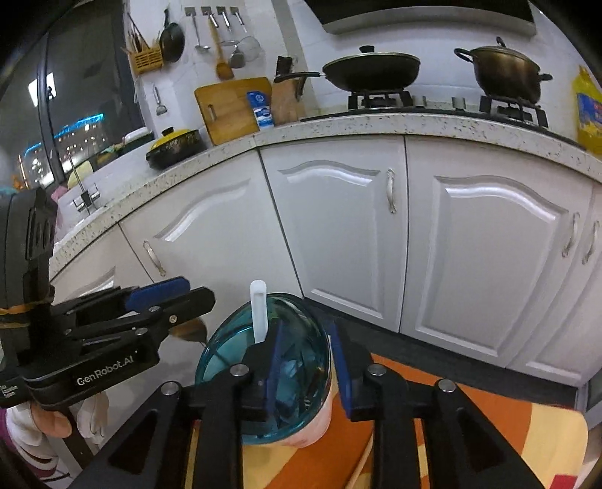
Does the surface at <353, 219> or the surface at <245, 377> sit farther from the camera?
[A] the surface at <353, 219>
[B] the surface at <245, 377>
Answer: A
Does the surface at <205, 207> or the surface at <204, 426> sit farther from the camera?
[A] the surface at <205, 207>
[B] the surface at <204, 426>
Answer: A
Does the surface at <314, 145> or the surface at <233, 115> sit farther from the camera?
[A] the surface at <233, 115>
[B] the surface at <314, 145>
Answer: A
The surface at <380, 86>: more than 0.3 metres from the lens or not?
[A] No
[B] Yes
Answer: B
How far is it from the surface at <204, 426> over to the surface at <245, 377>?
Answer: 0.026 metres
